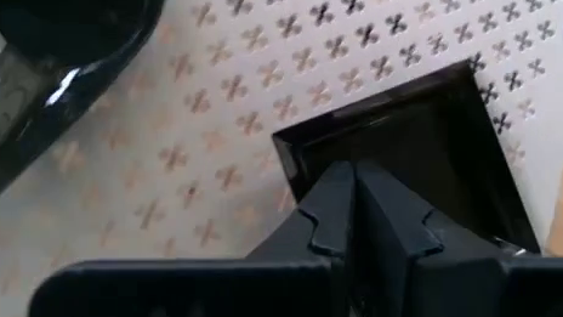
[request] in gripper frame, up/down to the square black plate @ (418, 129) (centimeters)? Digits only. Use signs: + is down.
[reply] -0.4
[request] what depth is the square black plate @ (418, 129) at
[centimeters] Digits only.
[reply] 12.9
[request] I need to center on the square black plate @ (418, 129). Shift left or right?
[reply] right
